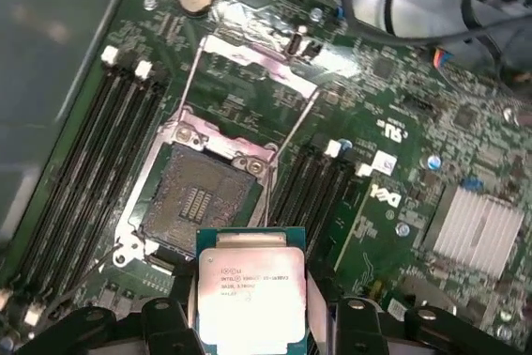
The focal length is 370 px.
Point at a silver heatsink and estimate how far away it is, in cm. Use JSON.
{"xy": [474, 228], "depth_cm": 21.6}
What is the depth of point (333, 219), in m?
0.216
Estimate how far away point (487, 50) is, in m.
0.242
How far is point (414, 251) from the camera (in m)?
0.226
